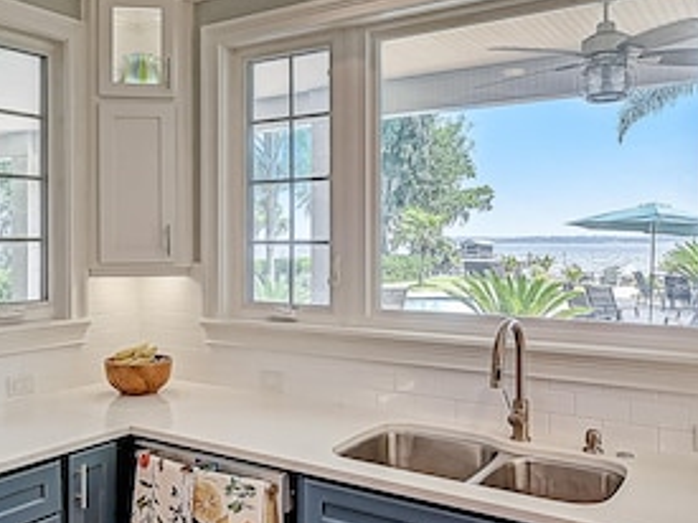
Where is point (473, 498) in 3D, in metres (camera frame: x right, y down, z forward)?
(0.29, 0.57, 1.78)

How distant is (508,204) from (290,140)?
93 centimetres

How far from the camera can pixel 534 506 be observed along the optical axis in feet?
5.68

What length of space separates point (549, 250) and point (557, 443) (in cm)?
62

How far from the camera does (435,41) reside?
104 inches

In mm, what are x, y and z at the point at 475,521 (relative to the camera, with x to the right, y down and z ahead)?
(297, 627, 1779)

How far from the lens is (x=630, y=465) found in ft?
6.79

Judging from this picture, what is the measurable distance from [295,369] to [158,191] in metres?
0.93

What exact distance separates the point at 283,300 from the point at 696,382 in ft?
4.92

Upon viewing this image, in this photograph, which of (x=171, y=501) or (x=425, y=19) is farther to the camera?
(x=425, y=19)

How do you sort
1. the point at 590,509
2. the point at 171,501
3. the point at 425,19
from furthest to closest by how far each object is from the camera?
the point at 425,19
the point at 171,501
the point at 590,509

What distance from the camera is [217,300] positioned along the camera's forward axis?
3.03 meters

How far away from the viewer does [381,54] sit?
2733mm

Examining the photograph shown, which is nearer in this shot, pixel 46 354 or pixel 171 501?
pixel 171 501

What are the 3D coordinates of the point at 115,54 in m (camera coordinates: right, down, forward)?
(-0.99, -0.87, 2.93)

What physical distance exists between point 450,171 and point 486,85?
32 cm

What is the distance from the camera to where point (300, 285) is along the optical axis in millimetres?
2913

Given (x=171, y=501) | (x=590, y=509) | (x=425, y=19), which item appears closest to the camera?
(x=590, y=509)

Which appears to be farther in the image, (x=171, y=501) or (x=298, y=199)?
(x=298, y=199)

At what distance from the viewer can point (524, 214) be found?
250 cm

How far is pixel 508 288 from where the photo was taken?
251 centimetres

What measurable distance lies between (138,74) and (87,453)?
5.19 ft

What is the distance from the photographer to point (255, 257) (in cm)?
303
